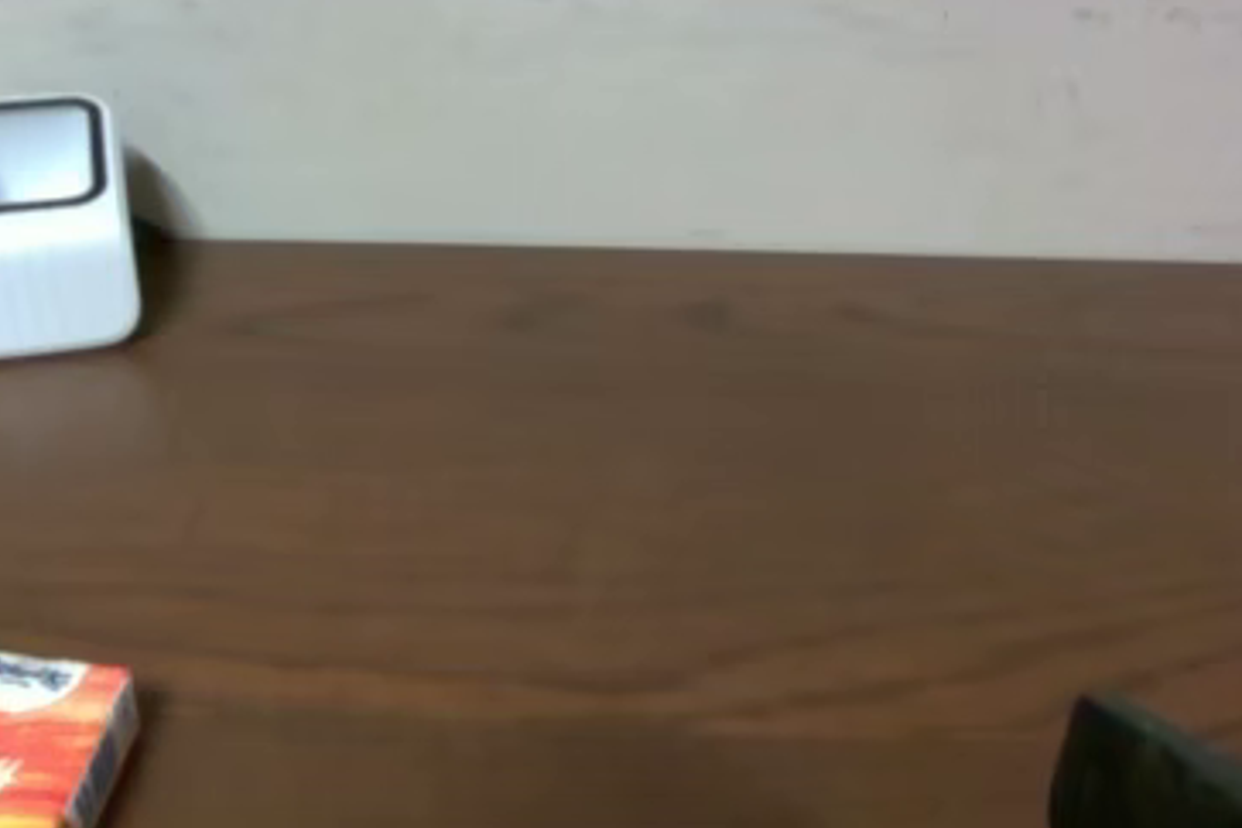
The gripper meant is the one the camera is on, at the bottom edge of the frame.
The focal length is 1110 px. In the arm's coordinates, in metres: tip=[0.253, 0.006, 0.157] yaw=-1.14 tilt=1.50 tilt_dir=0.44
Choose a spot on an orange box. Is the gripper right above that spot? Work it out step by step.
Orange box: pixel (29, 723)
Spot straight below the gripper: below the picture
Offset right in the picture ≈ -0.117 m
Offset up in the picture ≈ 0.138 m
Picture right, in the arm's axes = (cos(yaw), sin(yaw)) = (cos(-1.14), sin(-1.14)) = (0.418, -0.909)
Picture up, in the arm's axes = (-sin(yaw), cos(yaw)) = (0.909, 0.418)
Move = offset right · picture right + offset up · picture up = -0.117 · (0.418, -0.909) + 0.138 · (0.909, 0.418) = (0.077, 0.164) m
Target = tip + move = (0.253, 0.006) + (0.077, 0.164) = (0.330, 0.170) m
Length of the move = √(0.077² + 0.164²) = 0.181 m
Lined up (within 0.02 m)? 0.181 ≥ 0.02, so no
